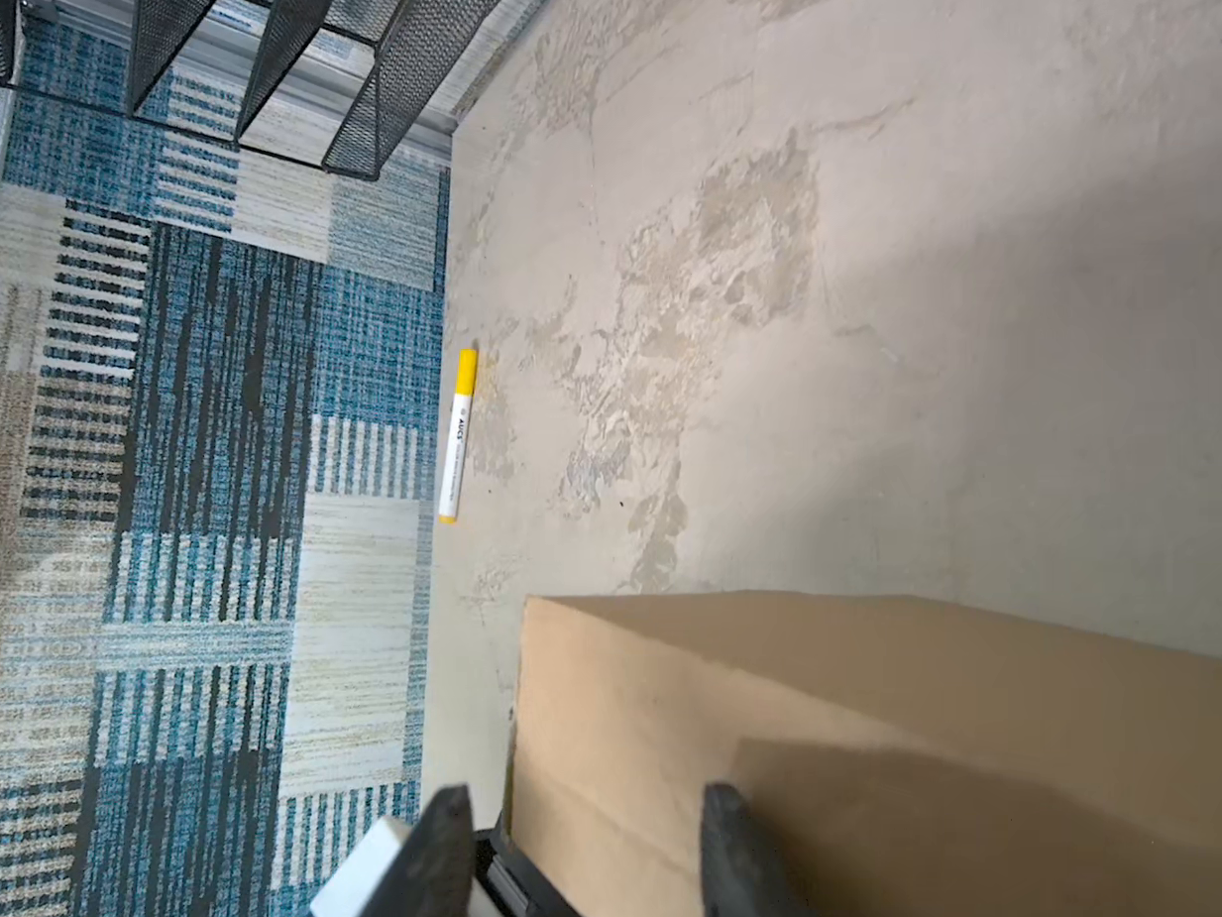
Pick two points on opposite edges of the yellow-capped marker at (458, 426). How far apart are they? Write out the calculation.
Physical size: about 14.2 cm
Edges: (445, 522), (469, 349)
Apparent size = sqrt((469 - 445)^2 + (522 - 349)^2) = 175 px
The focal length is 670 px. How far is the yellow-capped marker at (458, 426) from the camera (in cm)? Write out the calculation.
Distance from the camera = focal length * physical size / apparent size = 670 * 14.2 / 175 = 54.4 cm
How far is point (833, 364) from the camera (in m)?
0.272
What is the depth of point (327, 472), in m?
0.649
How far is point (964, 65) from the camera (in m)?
0.237
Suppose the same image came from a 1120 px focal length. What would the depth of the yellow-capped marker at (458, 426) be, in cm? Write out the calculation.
Distance from the camera = focal length * physical size / apparent size = 1120 * 14.2 / 175 = 90.9 cm
